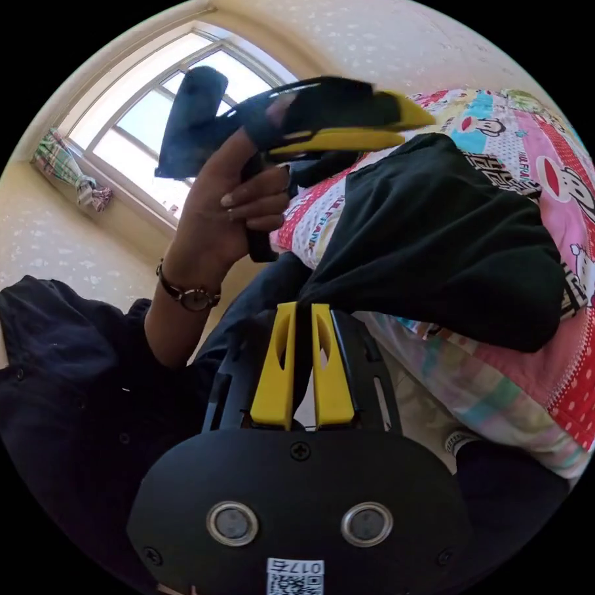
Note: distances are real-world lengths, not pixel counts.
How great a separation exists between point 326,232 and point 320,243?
0.113ft

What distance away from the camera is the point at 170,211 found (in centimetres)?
171.4

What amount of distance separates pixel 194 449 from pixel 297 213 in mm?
745

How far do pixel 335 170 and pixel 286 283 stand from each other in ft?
1.96

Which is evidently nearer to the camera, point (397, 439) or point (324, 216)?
point (397, 439)

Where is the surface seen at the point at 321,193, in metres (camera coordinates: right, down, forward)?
(0.091, -0.408, 0.662)

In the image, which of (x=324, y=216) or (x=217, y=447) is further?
(x=324, y=216)

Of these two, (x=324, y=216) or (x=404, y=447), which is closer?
(x=404, y=447)

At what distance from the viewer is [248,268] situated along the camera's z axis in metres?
2.27

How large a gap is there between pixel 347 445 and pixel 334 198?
0.65m

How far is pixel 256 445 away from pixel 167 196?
2572 millimetres

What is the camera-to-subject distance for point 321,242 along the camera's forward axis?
0.51 m

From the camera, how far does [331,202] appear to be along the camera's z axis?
56.2cm

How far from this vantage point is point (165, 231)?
5.624ft

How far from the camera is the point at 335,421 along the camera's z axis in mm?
56

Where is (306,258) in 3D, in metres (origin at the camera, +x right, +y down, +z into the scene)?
(0.028, -0.126, 0.592)

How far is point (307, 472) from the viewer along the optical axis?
0.120 ft

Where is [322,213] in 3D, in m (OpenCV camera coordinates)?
(0.077, -0.271, 0.560)

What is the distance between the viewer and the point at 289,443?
44 mm

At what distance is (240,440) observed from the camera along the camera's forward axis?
4.5 cm

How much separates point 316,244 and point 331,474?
0.54 m
